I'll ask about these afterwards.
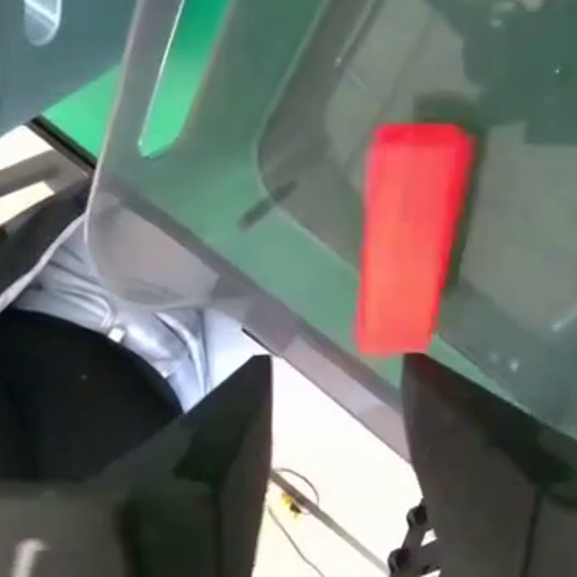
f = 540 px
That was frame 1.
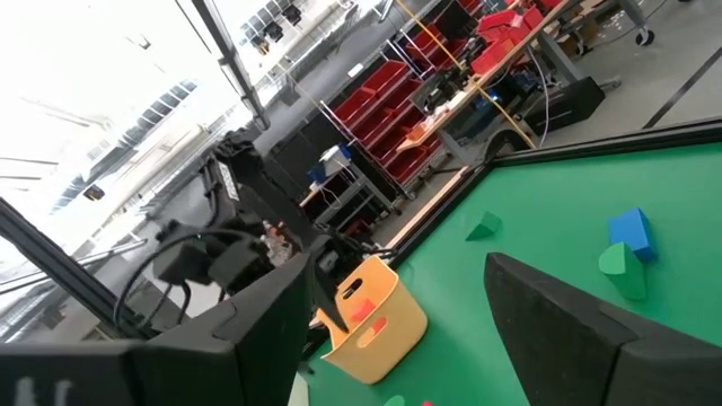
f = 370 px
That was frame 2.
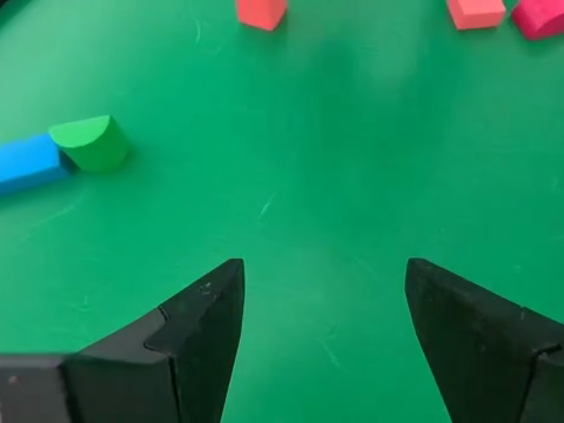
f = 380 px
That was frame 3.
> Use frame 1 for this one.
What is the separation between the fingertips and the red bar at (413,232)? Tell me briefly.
9.6cm away.
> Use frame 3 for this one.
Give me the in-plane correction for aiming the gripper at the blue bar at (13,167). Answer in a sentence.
The offset is 18.6cm left and 0.2cm up.
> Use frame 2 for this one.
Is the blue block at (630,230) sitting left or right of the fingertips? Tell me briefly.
The blue block at (630,230)? right.
